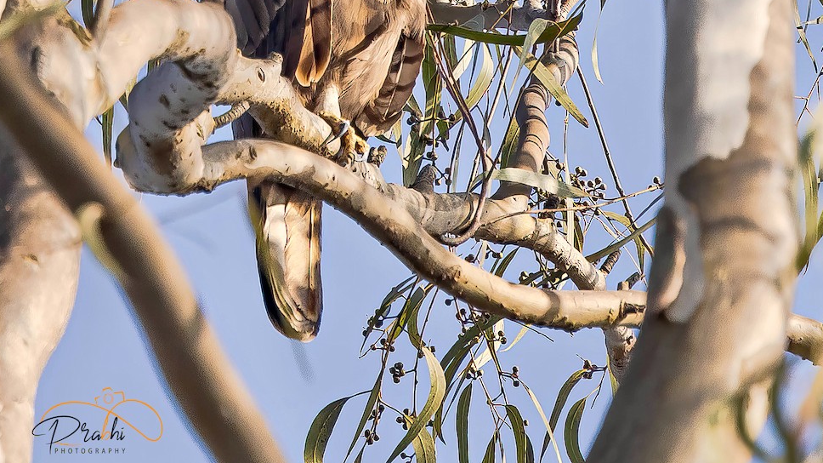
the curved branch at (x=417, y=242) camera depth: 150.9 cm
